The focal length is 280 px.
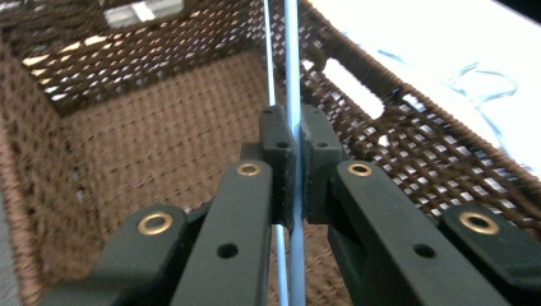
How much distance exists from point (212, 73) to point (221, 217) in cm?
32.2

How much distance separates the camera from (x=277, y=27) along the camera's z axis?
0.321 metres

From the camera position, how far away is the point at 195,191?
0.265 m

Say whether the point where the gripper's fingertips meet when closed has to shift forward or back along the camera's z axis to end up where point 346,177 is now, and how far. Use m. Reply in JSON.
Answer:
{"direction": "back", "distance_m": 0.031}

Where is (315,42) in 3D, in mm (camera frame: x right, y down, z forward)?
(45, -111, 277)

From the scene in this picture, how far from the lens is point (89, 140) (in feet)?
0.922

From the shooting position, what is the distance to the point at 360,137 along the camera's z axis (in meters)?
0.274

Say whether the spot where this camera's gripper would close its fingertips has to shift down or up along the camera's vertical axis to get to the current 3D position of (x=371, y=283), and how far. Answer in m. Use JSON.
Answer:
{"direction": "down", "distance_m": 0.034}

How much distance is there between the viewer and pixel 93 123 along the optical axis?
294 mm

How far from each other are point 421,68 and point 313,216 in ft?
1.373

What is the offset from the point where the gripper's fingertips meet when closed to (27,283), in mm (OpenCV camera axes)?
(-107, 59, 8)

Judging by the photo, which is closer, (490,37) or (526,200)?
(526,200)

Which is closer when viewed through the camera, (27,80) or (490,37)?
(27,80)

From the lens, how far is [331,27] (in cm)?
25.6

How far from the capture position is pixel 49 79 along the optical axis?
10.79 inches

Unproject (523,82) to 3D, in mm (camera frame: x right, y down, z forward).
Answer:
(391, -109, 424)

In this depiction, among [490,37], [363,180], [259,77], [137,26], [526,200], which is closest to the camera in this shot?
[363,180]

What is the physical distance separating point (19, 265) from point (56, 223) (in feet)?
0.156

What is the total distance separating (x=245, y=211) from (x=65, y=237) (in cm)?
16.2

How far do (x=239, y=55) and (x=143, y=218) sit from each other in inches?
13.69

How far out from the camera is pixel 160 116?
30.8cm

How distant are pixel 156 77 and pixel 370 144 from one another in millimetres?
262

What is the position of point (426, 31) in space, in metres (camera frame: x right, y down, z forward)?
(0.271, -0.212, 0.477)

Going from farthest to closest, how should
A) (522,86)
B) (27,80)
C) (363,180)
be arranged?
(522,86) → (27,80) → (363,180)

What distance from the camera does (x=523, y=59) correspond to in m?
0.458

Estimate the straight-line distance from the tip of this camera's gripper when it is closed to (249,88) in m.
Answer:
0.253
